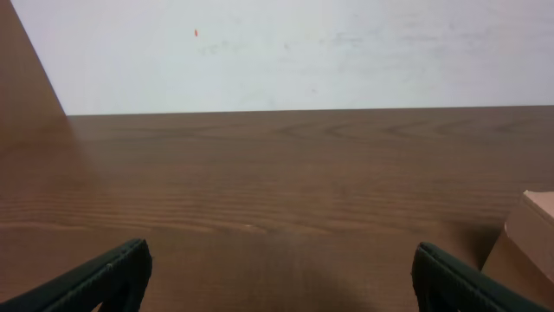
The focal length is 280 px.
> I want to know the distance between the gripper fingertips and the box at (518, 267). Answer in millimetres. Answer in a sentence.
The Euclidean distance from the gripper fingertips to the box is 237 millimeters.
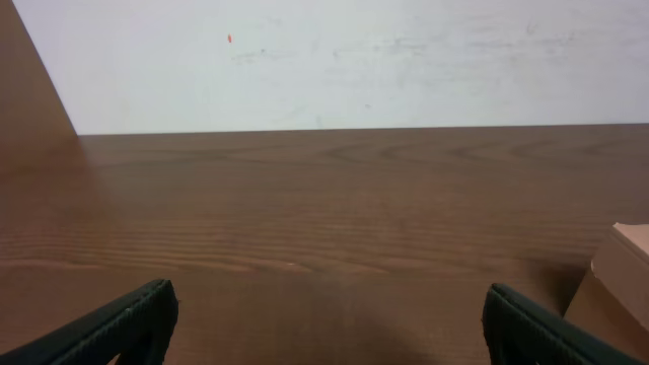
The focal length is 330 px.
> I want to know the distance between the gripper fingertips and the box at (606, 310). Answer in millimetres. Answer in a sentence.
The Euclidean distance from the gripper fingertips to the box is 236 millimeters.
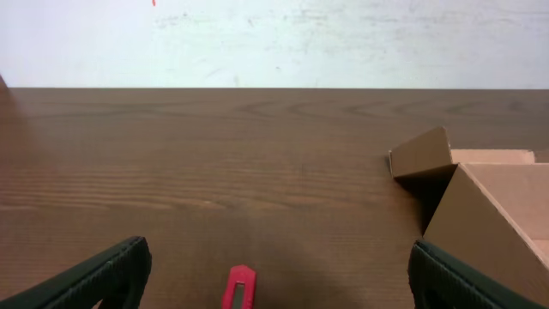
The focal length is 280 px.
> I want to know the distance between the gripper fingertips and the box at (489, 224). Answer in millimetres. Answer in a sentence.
The Euclidean distance from the gripper fingertips to the box is 191 millimeters.
